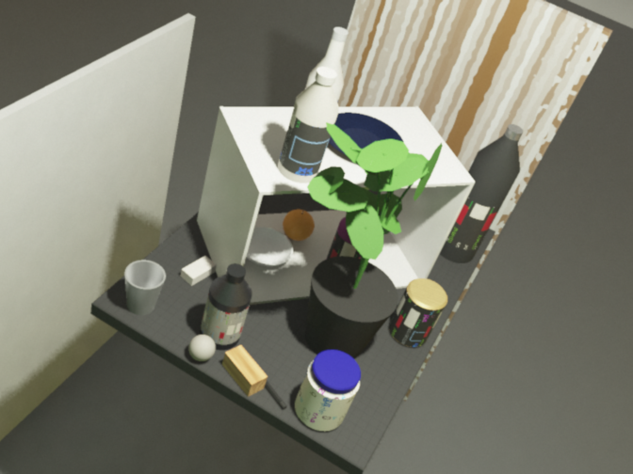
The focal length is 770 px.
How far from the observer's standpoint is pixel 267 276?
4.642ft

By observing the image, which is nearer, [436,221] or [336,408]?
[336,408]

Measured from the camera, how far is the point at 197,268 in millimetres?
1365

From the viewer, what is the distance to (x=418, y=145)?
138.7cm

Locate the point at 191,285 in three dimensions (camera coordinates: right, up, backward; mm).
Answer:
(-222, -86, -1356)

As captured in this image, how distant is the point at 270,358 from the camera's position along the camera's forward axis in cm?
128.3

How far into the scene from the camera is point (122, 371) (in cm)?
221.3

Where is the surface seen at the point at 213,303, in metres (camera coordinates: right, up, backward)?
(-0.163, -0.105, -1.209)

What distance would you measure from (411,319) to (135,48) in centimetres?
82.6

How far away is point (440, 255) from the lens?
1.599 m

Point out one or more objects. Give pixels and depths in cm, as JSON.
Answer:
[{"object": "bottle", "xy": [309, 129], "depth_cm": 114.8}, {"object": "ball", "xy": [202, 348], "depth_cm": 121.4}, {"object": "can", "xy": [417, 312], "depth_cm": 132.4}]

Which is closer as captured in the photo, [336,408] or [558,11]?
[336,408]

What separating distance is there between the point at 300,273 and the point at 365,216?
33.9cm

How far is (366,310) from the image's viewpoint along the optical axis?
123.3 cm

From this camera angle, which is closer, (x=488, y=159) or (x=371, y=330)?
(x=371, y=330)

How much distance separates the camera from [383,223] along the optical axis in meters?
1.175

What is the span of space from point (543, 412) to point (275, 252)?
4.726 feet

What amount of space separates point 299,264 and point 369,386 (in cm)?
28.7
